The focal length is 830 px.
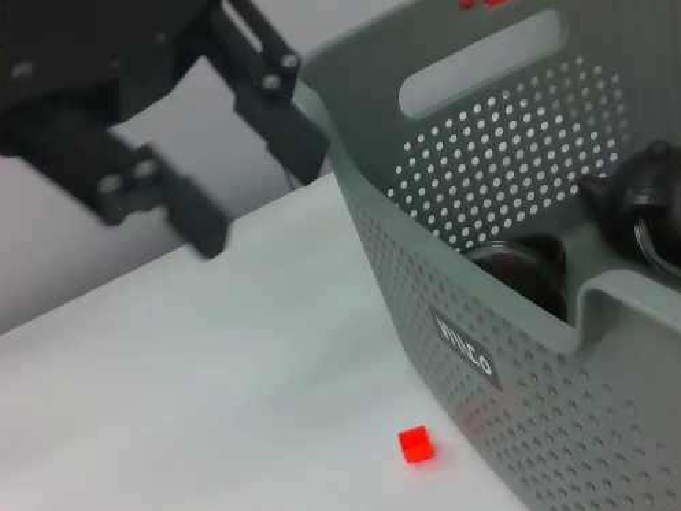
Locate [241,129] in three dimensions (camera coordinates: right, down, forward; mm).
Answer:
(-90, -115, 767)

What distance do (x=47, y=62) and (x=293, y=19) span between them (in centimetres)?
49.4

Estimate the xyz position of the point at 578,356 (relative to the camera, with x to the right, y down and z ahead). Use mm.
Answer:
(72, 31, 249)

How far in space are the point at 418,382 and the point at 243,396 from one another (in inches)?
4.76

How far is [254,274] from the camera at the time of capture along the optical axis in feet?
2.20

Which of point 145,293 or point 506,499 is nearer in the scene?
point 506,499

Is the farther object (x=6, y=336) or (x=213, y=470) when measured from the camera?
(x=6, y=336)

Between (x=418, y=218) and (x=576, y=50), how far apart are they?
141mm

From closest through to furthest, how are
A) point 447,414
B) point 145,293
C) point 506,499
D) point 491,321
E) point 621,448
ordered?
point 621,448 < point 491,321 < point 506,499 < point 447,414 < point 145,293

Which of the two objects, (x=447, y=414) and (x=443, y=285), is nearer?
(x=443, y=285)

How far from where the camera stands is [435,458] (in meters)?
0.43

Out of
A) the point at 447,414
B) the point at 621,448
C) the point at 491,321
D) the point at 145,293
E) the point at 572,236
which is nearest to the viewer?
the point at 621,448

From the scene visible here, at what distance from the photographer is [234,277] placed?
26.65 inches

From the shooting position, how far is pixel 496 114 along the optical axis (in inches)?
20.35

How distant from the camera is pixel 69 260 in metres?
0.76

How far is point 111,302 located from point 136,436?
0.20 metres

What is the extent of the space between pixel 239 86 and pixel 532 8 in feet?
0.78

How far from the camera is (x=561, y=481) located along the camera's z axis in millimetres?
319

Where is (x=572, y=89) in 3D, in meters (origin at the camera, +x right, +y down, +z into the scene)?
(0.145, -0.104, 0.527)

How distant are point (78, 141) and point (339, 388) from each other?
0.28 m

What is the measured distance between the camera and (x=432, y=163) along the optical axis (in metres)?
0.51

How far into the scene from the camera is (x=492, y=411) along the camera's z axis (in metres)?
0.35

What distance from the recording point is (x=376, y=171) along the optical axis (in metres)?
0.49
